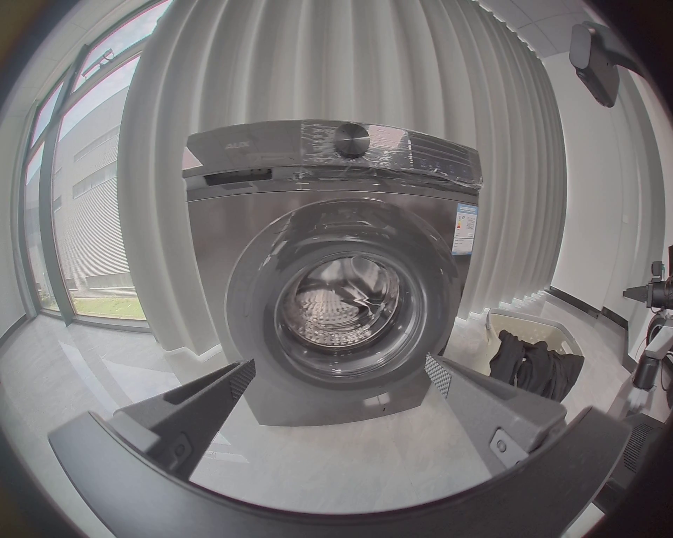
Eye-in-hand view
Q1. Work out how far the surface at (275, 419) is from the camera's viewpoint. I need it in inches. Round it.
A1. Close to 19 in.

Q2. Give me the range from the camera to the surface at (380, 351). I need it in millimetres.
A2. That's 425 mm.

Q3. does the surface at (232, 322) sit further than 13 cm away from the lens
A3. Yes

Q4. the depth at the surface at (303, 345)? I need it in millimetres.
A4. Looks like 423 mm.

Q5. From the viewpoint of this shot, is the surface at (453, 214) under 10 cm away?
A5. No

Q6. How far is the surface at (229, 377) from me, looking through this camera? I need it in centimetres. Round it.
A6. Approximately 7 cm.

